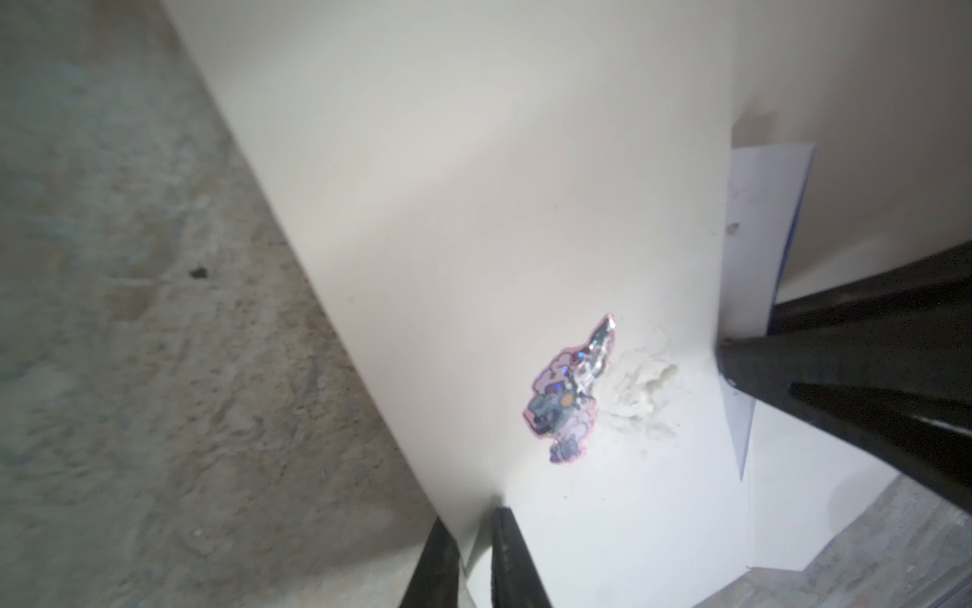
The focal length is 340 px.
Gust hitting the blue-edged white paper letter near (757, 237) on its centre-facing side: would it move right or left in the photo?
Right.
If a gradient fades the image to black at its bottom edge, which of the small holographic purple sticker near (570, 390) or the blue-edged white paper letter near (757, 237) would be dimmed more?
The small holographic purple sticker.
